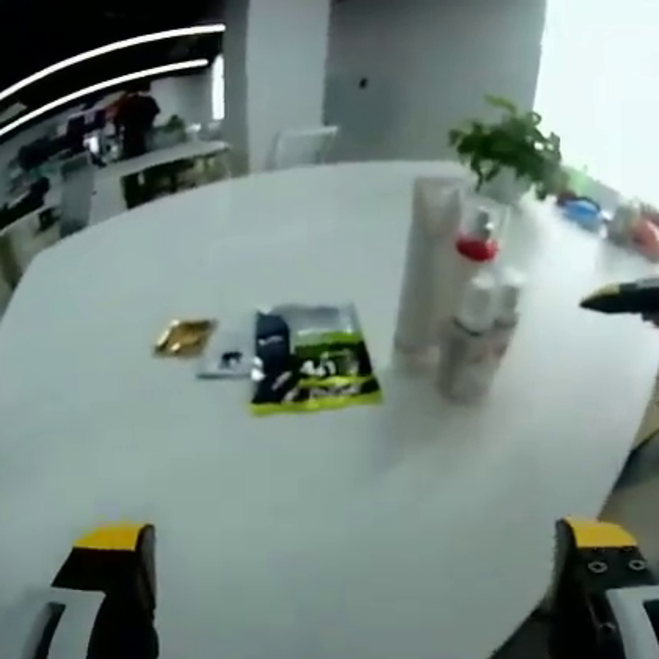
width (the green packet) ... 12cm.
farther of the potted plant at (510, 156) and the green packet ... The potted plant.
